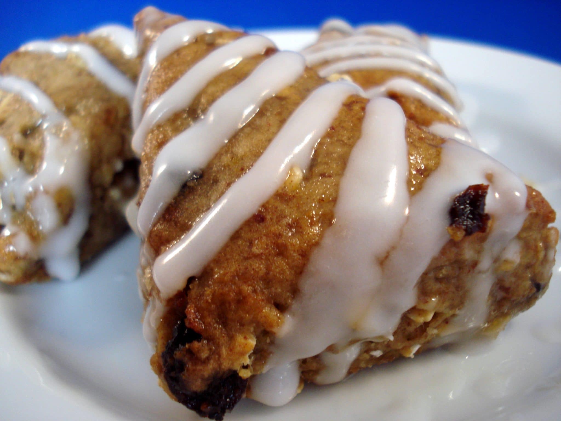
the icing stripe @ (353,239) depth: 15cm
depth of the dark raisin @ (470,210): 15cm
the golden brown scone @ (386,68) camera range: 21cm
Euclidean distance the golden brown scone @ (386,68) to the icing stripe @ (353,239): 8cm
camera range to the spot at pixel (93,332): 19cm
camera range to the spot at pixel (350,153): 15cm
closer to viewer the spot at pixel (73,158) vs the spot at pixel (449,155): The spot at pixel (449,155)
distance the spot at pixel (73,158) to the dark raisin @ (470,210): 11cm
